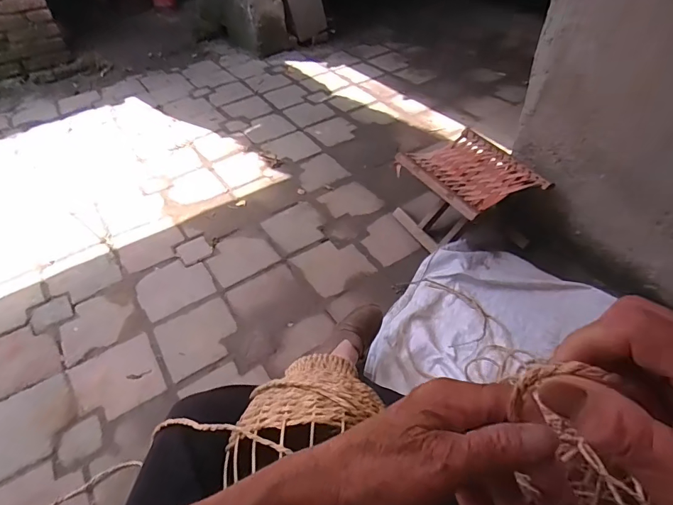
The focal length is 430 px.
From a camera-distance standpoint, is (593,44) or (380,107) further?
(380,107)

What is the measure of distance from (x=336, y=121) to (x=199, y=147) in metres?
0.60

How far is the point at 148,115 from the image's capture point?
6.557ft

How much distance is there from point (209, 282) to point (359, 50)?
71.63 inches

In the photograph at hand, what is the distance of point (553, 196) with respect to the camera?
1.14 metres

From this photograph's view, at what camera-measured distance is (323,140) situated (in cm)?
177.7

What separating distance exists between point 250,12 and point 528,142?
182.3cm

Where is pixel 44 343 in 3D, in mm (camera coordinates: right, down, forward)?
(-757, 236, 1116)

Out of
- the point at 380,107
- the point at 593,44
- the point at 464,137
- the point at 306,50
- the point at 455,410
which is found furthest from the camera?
the point at 306,50

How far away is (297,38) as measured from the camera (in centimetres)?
255.4

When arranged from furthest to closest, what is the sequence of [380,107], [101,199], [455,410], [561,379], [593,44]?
[380,107]
[101,199]
[593,44]
[455,410]
[561,379]

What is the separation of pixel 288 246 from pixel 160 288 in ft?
1.26

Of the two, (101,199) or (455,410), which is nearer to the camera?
(455,410)

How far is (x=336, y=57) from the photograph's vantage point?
2435 millimetres

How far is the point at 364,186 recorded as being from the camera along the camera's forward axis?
4.942ft

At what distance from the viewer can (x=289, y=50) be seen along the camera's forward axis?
2.58m

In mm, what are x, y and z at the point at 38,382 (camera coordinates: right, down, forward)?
(-715, 313, 1034)

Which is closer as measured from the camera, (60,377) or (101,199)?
(60,377)

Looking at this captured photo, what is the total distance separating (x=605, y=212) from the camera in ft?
3.48

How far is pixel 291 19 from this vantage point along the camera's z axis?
8.095 ft

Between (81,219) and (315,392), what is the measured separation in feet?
4.54

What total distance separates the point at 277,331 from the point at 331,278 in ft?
0.72

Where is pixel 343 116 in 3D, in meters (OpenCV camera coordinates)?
(0.030, -0.613, 1.941)
